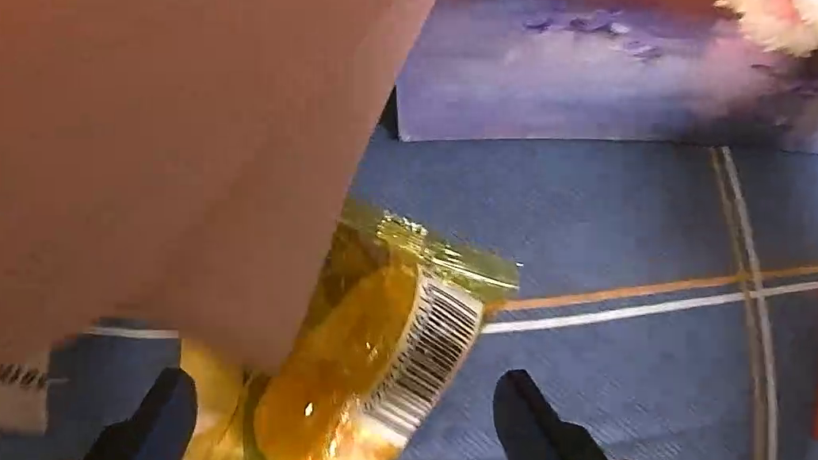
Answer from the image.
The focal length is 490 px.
### Okay, and how long is the white barcode label @ (446, 318)? In centimeters, please.
4.8cm

### Guess how far the white barcode label @ (446, 318) is from the lens. In centimeters, please.
13.4cm

